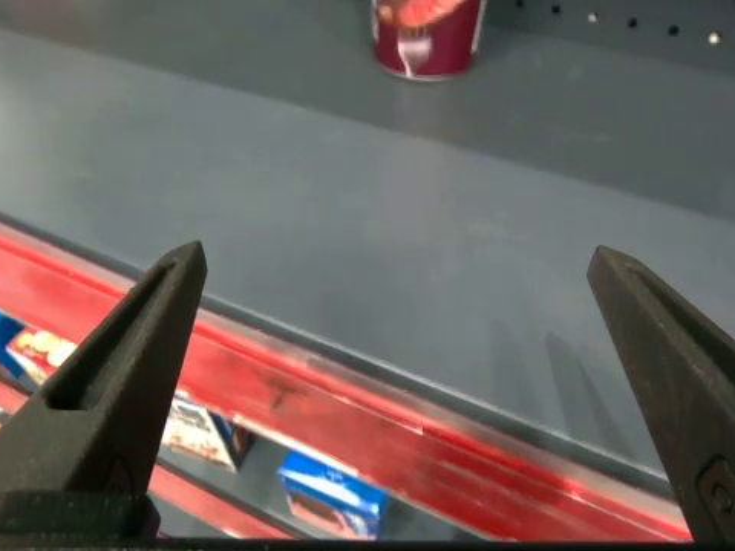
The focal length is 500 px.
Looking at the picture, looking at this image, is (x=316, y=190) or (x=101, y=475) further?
(x=316, y=190)

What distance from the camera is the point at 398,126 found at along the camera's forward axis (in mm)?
255

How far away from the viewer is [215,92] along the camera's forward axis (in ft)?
0.89

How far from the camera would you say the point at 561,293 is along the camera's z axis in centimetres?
18.2

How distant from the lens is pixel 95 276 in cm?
18.8

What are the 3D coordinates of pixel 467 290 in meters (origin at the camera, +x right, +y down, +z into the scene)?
(0.036, 0.005, 0.182)

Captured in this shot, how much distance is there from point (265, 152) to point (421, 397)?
5.51 inches

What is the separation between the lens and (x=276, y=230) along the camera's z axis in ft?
0.66

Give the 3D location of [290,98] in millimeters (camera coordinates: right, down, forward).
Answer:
(-41, -94, 268)

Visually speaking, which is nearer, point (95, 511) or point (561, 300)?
point (95, 511)

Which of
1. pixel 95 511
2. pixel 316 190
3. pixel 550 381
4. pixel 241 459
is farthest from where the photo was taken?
pixel 241 459

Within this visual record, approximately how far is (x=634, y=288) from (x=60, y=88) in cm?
31.1

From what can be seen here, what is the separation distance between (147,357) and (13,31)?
1.211 ft

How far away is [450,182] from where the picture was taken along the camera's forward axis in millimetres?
226

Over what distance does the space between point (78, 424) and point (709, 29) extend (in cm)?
37.8

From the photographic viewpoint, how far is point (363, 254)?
0.19 m

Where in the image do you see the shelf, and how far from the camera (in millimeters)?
[490, 199], 217 millimeters

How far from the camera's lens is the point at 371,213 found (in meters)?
0.21
